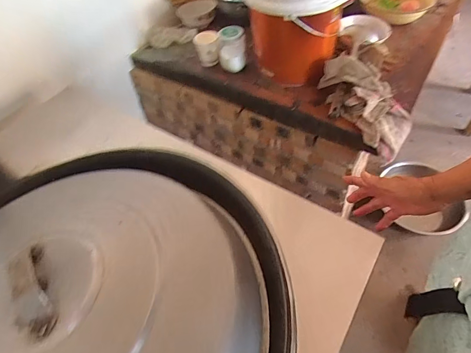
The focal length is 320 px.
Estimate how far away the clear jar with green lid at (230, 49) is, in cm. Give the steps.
Edge pixels: (232, 25), (232, 73)
Real span ≈ 14.2 cm
Apparent span = 73 - 25 = 48 px
Depth = focal length × real span / apparent span = 320 × 14.2 / 48 = 94.7 cm
